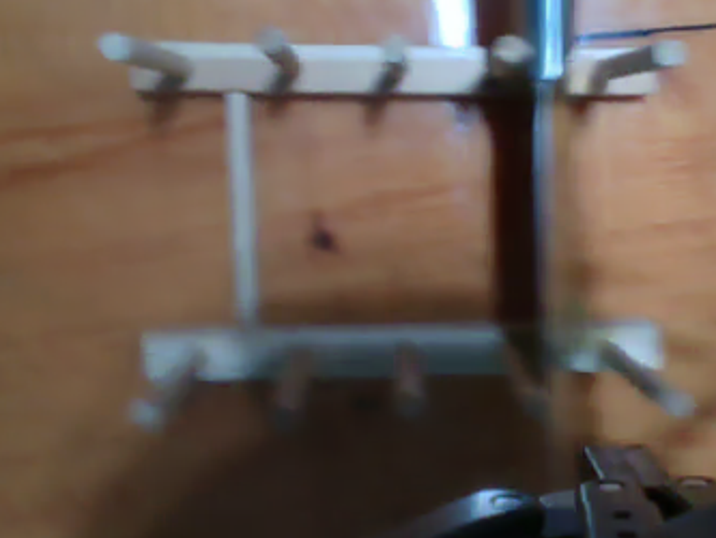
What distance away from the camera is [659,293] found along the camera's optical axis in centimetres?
41.3

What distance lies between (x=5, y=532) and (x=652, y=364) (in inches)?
11.22

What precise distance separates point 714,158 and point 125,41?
24.7cm

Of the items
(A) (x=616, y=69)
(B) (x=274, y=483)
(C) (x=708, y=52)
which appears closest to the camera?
(A) (x=616, y=69)

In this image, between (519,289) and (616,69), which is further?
(519,289)

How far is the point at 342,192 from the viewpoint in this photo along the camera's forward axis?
0.415 meters

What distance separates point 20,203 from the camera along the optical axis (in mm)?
422

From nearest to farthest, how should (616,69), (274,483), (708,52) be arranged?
1. (616,69)
2. (708,52)
3. (274,483)

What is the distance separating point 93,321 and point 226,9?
0.143m

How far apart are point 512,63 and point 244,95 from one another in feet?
0.445

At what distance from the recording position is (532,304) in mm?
417

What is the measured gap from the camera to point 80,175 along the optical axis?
1.377 feet

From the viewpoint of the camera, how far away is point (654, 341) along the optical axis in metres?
0.397

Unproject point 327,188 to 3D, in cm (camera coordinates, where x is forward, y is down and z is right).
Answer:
(41.5, -3.4, -1.3)

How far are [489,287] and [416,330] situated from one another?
0.038 m

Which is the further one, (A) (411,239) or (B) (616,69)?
(A) (411,239)

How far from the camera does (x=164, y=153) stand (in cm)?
41.7

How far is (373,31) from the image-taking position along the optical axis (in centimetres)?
40.7

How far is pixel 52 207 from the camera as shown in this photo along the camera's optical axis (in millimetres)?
422

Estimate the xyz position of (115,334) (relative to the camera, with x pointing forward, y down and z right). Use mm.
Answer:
(426, 28, -102)

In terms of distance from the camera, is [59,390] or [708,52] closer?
[708,52]

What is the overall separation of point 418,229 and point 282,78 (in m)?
0.085

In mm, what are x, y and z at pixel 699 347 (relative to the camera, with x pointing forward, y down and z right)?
(414, 34, 149)
